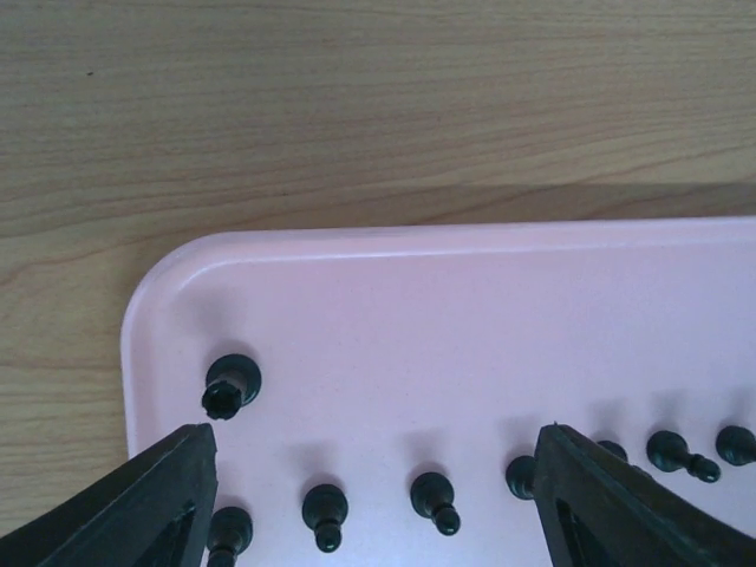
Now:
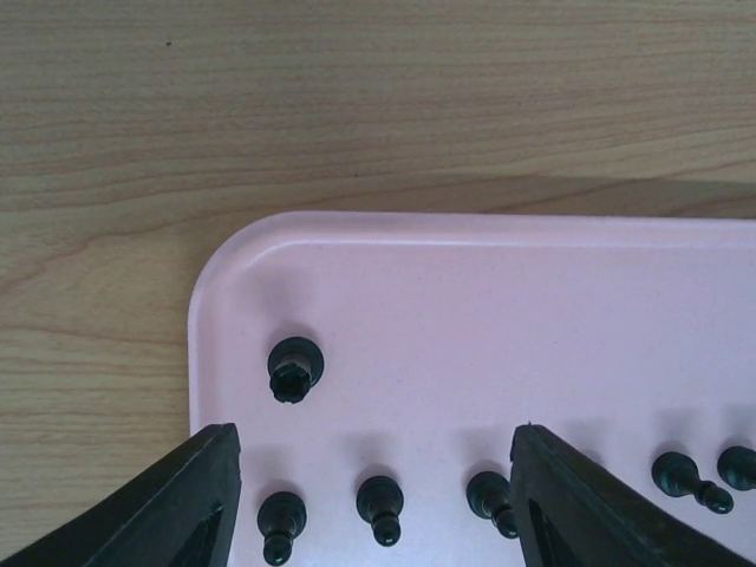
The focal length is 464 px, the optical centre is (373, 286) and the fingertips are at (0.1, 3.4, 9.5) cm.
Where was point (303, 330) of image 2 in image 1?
[240, 347]
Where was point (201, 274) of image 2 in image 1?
[132, 298]
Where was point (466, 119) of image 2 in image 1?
[388, 136]
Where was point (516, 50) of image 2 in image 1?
[433, 68]
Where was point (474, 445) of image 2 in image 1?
[417, 448]
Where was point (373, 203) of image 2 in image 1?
[302, 220]
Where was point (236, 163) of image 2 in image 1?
[165, 188]
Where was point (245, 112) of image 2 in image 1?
[171, 138]
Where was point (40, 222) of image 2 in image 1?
out of view
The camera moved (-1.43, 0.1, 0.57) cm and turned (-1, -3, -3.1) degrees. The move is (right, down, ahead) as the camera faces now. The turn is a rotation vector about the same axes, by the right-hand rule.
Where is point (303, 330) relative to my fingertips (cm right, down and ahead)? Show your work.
Same point in image 1: (240, 347)
Lens distortion: small
With the camera's turn undone = (240, 347) rotated by (1, 3, 3.1) degrees = (263, 331)
Parallax in x = 263 - 303 = -40 px
Pixels from centre = 263 - 373 = -110 px
Depth = (focal length * move right - pixels from centre * move ahead) / parallax = (464 * (-1.43) - (-110) * 0.57) / (-40) = (-663.52 - (-62.7)) / (-40) = -600.82 / (-40) = 15.0 cm
Right of the camera = (x - centre x) * depth / focal length = (303 - 373) * 15.0 / 464 = -2.3 cm
Down from the camera = (y - centre y) * depth / focal length = (330 - 286) * 15.0 / 464 = 1.4 cm
From the fingertips = (right, down, depth) - fingertips = (-2.3, 1.4, 15.0) - (0.1, 3.4, 9.5) = (-2.4, -2.0, 5.5) cm
Between the fingers? no
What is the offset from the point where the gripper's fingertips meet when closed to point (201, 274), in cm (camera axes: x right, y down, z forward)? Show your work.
Same point in image 1: (132, 298)
Lens distortion: small
With the camera's turn undone = (132, 298) rotated by (1, 3, 3.1) degrees = (162, 278)
Parallax in x = 162 - 201 = -39 px
Pixels from centre = 162 - 373 = -211 px
Depth = (focal length * move right - pixels from centre * move ahead) / parallax = (464 * (-1.43) - (-211) * 0.57) / (-39) = (-663.52 - (-120.27)) / (-39) = -543.25 / (-39) = 13.9 cm
Right of the camera = (x - centre x) * depth / focal length = (201 - 373) * 13.9 / 464 = -5.2 cm
Down from the camera = (y - centre y) * depth / focal length = (274 - 286) * 13.9 / 464 = -0.4 cm
From the fingertips = (right, down, depth) - fingertips = (-5.2, -0.4, 13.9) - (0.1, 3.4, 9.5) = (-5.3, -3.8, 4.4) cm
Between the fingers? no
